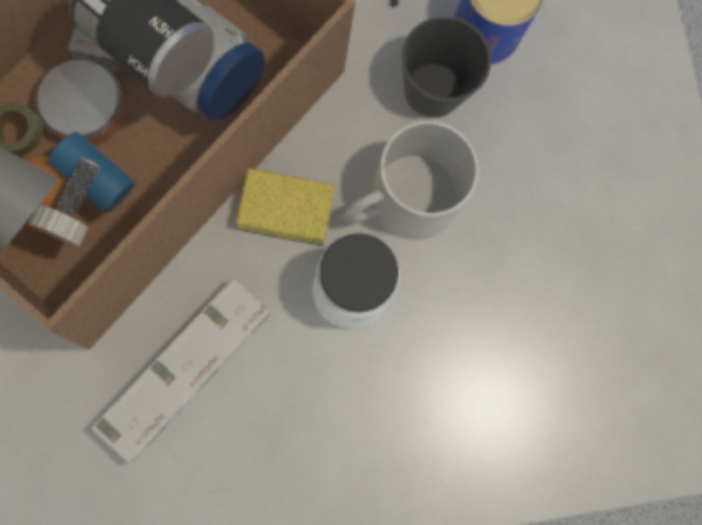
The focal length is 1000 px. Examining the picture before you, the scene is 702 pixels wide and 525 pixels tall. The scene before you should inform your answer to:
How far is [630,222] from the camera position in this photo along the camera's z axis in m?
1.019

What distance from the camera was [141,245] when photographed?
33.22 inches

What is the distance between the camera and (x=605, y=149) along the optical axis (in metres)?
1.032

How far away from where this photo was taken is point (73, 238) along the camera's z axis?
0.869 m

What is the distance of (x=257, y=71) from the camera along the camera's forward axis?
3.055 feet

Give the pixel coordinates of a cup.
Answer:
(442, 64)

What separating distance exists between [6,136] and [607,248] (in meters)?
0.616

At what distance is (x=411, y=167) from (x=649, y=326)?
0.938 ft

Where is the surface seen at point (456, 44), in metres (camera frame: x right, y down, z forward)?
(0.105, -0.218, 0.987)

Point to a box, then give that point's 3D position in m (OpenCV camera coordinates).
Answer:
[181,371], at (-0.158, 0.101, 0.929)

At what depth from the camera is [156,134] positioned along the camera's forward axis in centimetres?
100.0

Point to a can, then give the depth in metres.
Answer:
(80, 101), 0.965 metres

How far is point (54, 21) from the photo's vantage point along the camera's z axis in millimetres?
1005

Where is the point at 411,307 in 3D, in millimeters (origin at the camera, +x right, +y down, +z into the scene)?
(60, 44, 989)

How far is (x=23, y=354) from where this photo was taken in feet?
3.138
